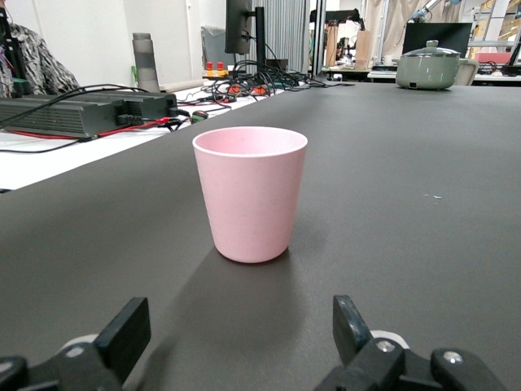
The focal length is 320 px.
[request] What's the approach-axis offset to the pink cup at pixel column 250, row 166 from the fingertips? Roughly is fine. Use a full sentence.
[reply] In the gripper's forward direction, the gap from the tips to the pink cup at pixel column 250, row 166 measures 0.02 meters.
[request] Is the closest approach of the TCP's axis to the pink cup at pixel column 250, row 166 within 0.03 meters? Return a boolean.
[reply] false
